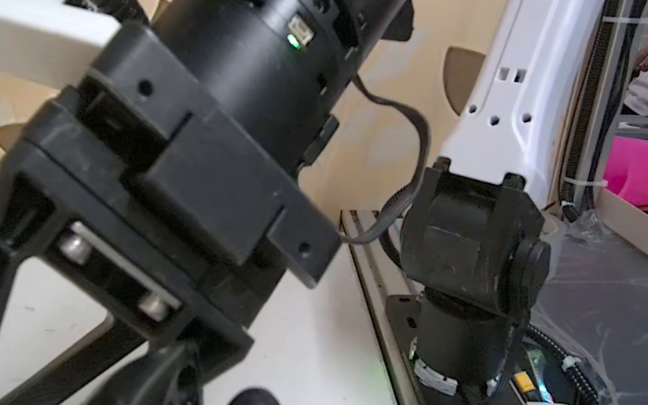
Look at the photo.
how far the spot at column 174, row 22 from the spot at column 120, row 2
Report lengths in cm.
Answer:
Roughly 1.4 centimeters in a straight line.
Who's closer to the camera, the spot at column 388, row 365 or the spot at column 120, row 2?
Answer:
The spot at column 120, row 2 sits closer.
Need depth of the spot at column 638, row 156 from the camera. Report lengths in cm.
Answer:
The depth is 71.1 centimeters.
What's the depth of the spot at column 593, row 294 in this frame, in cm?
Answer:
About 55.0 centimeters.
